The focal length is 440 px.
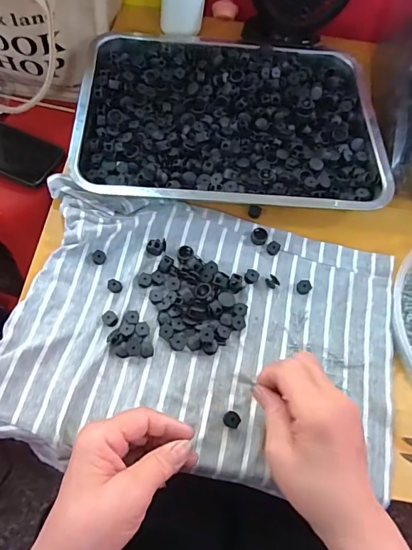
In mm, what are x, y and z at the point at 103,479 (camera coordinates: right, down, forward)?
(-68, 134, 287)

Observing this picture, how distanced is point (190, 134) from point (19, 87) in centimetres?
30.8

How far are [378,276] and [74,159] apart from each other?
0.338 meters

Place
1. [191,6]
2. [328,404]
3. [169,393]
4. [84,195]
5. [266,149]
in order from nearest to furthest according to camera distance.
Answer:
1. [328,404]
2. [169,393]
3. [84,195]
4. [266,149]
5. [191,6]

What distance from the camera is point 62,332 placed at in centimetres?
40.0

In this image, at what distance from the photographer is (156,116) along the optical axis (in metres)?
0.514

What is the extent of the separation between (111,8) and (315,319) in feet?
1.634

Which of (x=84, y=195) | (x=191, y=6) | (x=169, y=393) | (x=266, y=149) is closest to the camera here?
(x=169, y=393)

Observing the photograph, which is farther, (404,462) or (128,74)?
(128,74)

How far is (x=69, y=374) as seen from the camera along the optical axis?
1.269 feet

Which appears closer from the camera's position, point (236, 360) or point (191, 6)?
point (236, 360)

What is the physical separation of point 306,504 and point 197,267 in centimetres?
21.7

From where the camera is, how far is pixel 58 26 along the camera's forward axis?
509 millimetres

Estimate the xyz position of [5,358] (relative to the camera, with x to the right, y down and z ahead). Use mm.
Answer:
(-177, 74, 373)

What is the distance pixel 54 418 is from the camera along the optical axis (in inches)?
14.51

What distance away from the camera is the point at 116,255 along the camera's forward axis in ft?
1.451

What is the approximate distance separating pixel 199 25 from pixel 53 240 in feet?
1.242

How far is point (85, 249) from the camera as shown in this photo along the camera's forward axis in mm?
435

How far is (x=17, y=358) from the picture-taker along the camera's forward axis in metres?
0.379

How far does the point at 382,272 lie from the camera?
1.526 ft

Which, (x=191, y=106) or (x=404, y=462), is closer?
(x=404, y=462)

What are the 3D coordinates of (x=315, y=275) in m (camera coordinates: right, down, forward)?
(0.112, -0.001, 0.460)

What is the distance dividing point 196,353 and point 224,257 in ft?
0.350
